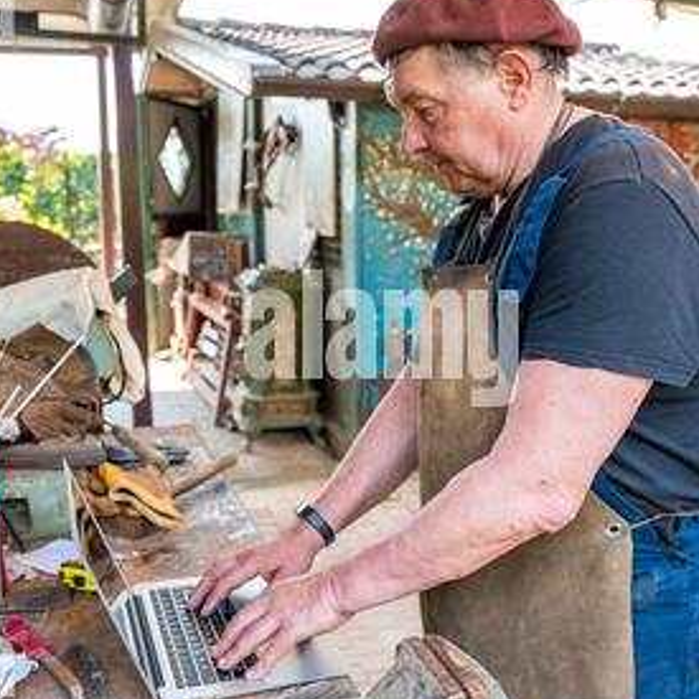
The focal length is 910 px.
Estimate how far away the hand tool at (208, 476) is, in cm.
226.6
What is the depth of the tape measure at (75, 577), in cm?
171.4
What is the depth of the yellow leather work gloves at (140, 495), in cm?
202.3
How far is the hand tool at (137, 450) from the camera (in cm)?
235.2
